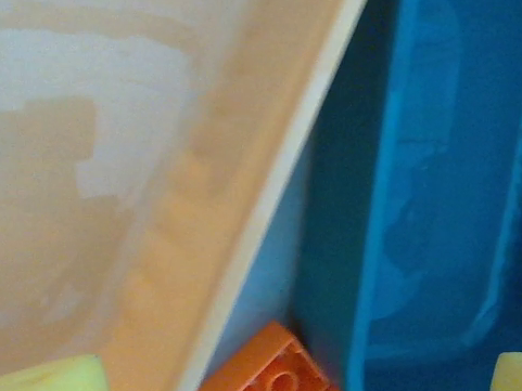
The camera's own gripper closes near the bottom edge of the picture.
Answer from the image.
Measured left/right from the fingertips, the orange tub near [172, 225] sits 1.8 inches left.
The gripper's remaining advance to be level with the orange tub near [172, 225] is 2.8 inches.
